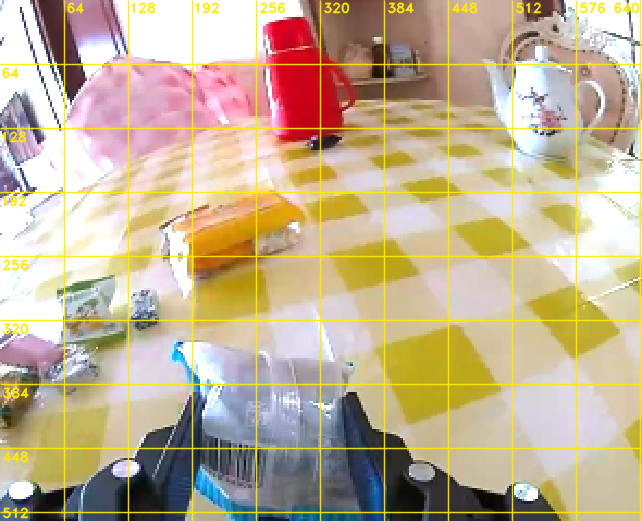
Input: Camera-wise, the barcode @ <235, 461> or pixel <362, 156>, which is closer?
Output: barcode @ <235, 461>
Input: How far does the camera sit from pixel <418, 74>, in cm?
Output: 120.2
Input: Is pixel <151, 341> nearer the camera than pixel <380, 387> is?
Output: no
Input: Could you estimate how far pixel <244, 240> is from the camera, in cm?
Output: 28.6
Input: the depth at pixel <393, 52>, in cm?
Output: 114.4
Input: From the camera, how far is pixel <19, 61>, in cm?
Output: 193.2
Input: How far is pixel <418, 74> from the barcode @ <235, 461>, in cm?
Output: 141.3
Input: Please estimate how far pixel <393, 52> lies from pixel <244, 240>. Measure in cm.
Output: 119.2
